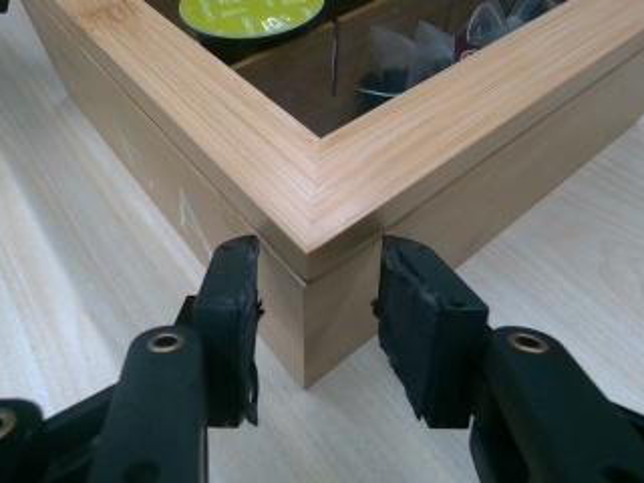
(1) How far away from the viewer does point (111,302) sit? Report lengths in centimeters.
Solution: 17.3 centimetres
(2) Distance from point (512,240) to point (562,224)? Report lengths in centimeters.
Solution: 2.6 centimetres
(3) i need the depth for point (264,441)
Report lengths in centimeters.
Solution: 14.6 centimetres
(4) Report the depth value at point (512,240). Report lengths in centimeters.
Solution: 19.9 centimetres
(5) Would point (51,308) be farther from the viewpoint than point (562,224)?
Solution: no
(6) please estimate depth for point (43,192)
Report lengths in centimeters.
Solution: 20.7 centimetres
